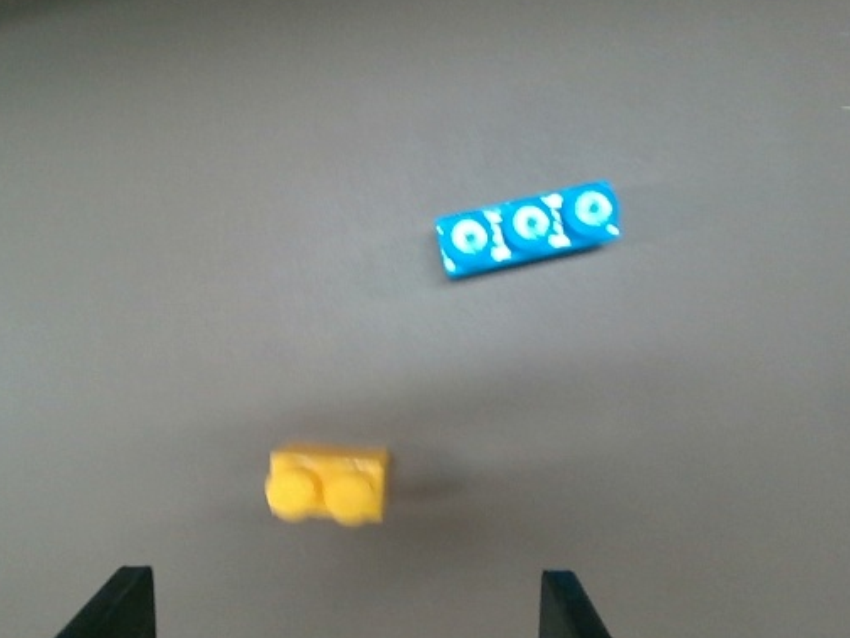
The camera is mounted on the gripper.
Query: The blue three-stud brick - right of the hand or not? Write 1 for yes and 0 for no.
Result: 1
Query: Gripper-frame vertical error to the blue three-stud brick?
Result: 4.2 in up
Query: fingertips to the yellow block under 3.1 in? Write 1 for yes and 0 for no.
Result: 0
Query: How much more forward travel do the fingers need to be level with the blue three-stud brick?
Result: About 7.1 in
